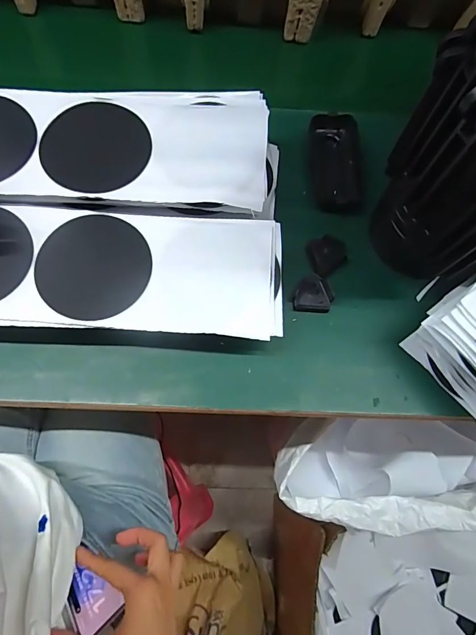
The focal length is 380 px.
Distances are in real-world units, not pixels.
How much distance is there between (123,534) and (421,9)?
700 mm

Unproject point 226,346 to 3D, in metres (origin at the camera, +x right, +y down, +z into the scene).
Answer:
(-0.010, 0.027, 0.356)

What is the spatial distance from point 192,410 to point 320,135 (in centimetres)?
33.3

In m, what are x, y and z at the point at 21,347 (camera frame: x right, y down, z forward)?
(-0.199, 0.027, 0.348)

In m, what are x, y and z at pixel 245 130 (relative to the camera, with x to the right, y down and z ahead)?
(0.006, -0.170, 0.344)

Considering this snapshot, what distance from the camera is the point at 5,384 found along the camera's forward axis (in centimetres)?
34.2

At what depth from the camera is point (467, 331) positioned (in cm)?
30.3

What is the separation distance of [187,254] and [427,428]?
553 mm

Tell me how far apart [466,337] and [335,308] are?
0.113 meters

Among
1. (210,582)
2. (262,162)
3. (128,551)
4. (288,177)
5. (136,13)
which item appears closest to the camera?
(262,162)

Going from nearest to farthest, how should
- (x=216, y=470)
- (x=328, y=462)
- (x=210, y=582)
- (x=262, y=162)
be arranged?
(x=262, y=162)
(x=328, y=462)
(x=210, y=582)
(x=216, y=470)

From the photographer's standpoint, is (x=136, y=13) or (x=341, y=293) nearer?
(x=341, y=293)

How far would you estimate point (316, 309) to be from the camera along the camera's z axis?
0.372m

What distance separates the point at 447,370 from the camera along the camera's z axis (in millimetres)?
352

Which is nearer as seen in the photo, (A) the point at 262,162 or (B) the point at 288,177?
(A) the point at 262,162

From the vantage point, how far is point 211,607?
776mm

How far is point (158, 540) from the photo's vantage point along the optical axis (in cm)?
35.3

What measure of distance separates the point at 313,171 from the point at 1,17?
0.464 metres

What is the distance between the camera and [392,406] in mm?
346

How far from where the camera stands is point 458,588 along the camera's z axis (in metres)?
0.742

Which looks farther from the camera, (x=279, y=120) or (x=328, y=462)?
(x=328, y=462)

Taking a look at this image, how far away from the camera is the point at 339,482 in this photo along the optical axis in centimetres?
60.8

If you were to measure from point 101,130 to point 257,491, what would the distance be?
890mm
